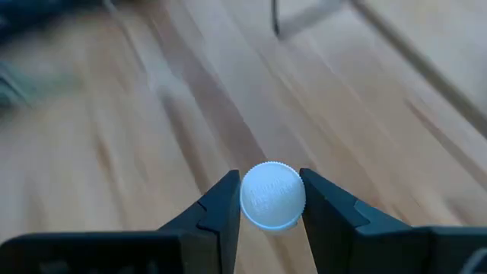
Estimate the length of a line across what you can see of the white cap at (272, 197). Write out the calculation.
Physical span ≈ 2.5 cm
Opposite edges: (269, 230), (276, 162)
Apparent span = √((276 − 269)² + (230 − 162)²) = 68 px
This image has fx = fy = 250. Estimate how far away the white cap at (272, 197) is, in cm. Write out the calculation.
Depth = focal length × physical span ÷ apparent span = 250 × 2.5 ÷ 68 = 9.2 cm
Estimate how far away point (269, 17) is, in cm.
36.6
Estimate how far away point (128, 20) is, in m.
0.395
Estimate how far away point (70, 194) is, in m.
0.300
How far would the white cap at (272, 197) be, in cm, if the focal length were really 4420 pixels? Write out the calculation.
Depth = focal length × physical span ÷ apparent span = 4420 × 2.5 ÷ 68 = 162.5 cm
